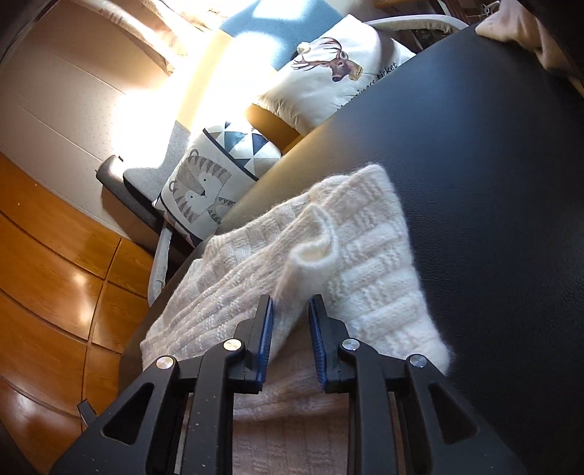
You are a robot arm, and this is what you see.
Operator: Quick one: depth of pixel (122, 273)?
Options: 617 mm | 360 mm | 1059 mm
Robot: 1059 mm
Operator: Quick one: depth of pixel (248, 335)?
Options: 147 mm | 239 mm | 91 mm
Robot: 91 mm
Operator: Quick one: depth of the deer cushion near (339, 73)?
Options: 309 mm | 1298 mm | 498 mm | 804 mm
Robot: 498 mm
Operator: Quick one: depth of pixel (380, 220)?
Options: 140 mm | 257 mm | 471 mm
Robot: 140 mm
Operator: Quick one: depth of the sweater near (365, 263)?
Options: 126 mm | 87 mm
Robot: 126 mm
